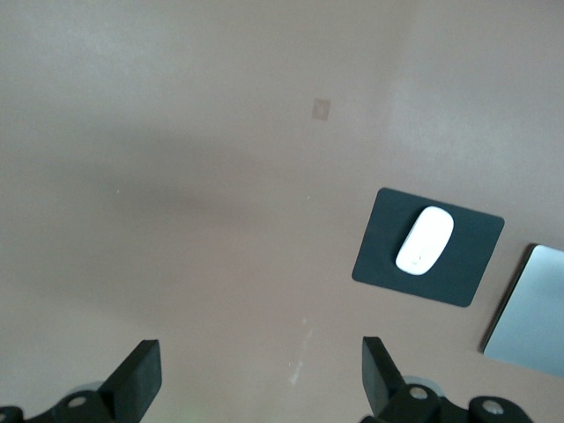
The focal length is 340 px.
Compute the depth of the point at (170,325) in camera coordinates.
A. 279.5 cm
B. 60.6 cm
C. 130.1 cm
B
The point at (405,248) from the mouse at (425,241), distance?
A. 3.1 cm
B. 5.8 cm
A
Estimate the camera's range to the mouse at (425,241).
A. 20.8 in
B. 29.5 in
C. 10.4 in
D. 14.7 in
A
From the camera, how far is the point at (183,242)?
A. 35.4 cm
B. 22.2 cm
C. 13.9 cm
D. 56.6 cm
D
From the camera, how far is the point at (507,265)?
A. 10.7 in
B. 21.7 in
B
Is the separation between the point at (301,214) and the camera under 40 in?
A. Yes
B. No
A
